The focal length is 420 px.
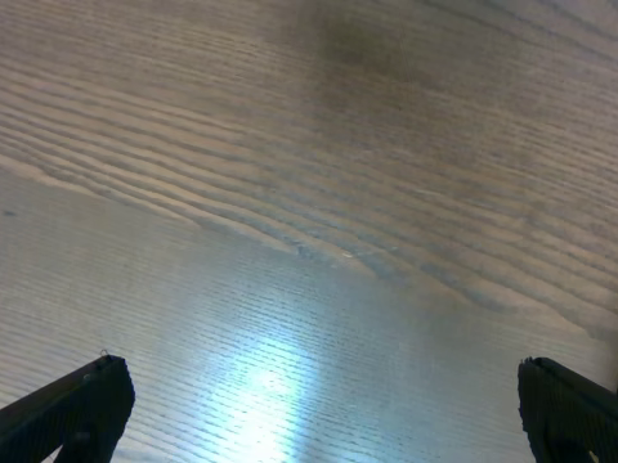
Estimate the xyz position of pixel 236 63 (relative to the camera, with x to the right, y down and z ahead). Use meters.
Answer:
(-0.053, -0.123, 0.306)

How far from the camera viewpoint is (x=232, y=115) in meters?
0.308

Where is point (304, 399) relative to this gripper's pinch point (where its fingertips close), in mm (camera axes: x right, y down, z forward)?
(-5, 93, 220)

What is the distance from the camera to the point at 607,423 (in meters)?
0.063

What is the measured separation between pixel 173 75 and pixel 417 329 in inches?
10.27

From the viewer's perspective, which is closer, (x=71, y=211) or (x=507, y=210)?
(x=507, y=210)

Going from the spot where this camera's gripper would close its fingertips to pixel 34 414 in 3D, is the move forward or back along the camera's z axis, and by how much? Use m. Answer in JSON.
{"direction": "back", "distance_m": 0.026}

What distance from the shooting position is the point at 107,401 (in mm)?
90

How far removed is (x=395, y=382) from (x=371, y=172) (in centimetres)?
15.7

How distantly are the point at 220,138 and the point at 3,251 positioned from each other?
19.1cm

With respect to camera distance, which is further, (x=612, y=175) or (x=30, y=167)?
(x=30, y=167)

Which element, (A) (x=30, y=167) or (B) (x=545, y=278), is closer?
(B) (x=545, y=278)

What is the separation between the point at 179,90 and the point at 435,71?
187mm

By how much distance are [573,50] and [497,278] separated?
17.1cm

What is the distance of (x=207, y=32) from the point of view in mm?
307

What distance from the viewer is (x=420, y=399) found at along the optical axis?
0.309 meters

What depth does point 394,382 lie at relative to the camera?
31.0 cm

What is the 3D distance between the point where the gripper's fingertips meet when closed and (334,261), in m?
0.214

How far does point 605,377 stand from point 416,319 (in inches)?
5.75

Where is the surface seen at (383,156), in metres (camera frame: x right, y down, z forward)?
(0.054, -0.055, 0.303)

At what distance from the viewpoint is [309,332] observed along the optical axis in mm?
312

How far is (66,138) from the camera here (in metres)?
0.317

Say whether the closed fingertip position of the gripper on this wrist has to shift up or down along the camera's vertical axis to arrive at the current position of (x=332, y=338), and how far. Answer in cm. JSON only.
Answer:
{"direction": "down", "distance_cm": 4.6}

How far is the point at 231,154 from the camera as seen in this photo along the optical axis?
0.310 metres

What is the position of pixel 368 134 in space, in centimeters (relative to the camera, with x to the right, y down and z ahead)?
(4.4, -7.1, 30.2)
